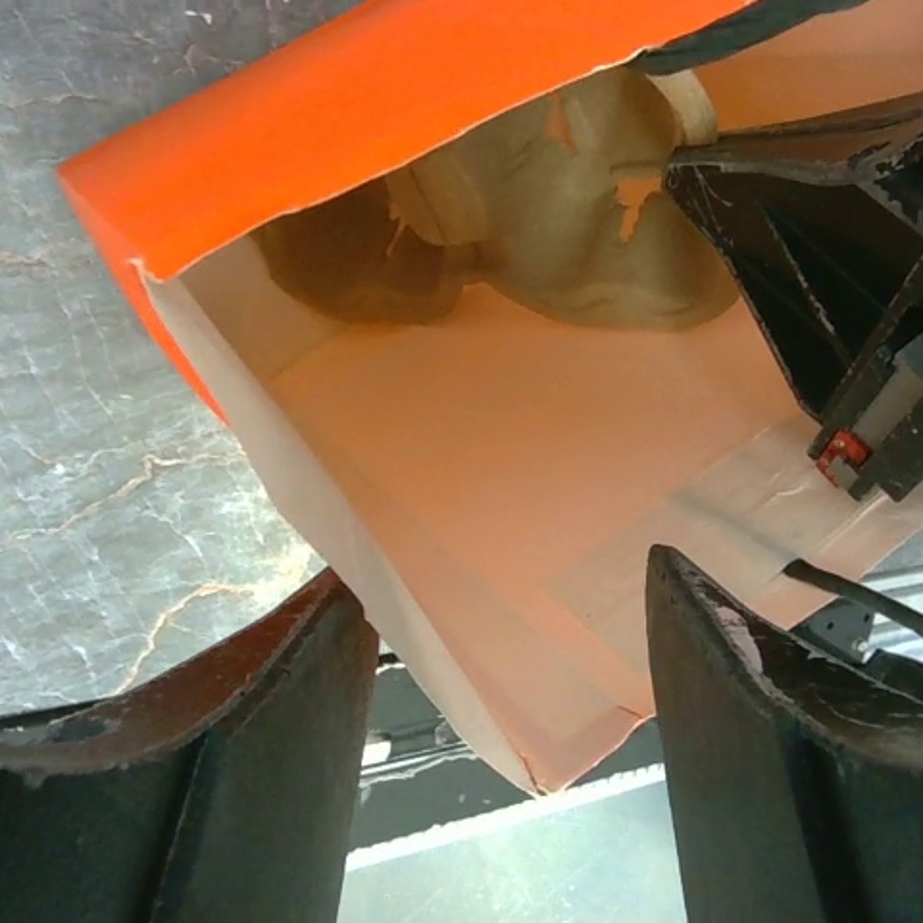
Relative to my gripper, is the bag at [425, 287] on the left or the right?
Left
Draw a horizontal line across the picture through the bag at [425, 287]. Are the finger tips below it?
Yes
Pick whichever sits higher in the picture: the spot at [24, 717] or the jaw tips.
The jaw tips
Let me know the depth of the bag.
31.4 centimeters
